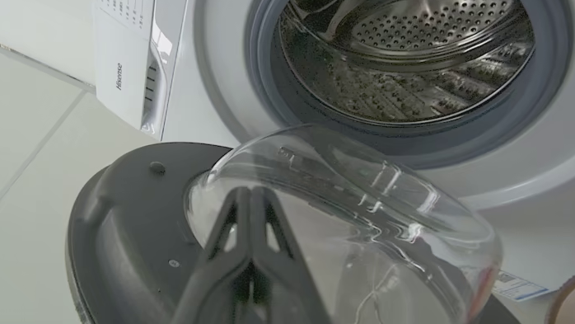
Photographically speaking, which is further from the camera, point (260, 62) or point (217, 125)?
point (217, 125)

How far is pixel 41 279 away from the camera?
104.7cm

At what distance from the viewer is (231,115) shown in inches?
23.55

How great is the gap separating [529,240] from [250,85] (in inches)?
18.07

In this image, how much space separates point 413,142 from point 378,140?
4.7 cm

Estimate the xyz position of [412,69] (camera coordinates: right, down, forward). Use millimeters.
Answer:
(149, -112, 517)

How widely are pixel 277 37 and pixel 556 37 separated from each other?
0.28m

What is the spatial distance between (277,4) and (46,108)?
124.0cm

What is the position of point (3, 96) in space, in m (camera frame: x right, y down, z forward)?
(-0.994, -0.231, 1.323)

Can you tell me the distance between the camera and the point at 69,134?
4.370ft

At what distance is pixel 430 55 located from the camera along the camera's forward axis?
0.50m

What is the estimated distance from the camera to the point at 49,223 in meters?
1.14

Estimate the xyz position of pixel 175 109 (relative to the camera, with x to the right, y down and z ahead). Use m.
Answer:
(-0.167, -0.079, 0.593)

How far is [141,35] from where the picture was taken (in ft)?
1.68

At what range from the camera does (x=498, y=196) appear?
1.892 feet

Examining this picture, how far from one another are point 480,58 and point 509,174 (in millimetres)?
165

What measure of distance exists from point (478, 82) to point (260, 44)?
0.26 m

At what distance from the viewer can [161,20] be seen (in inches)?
18.97

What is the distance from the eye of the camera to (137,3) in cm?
47.7
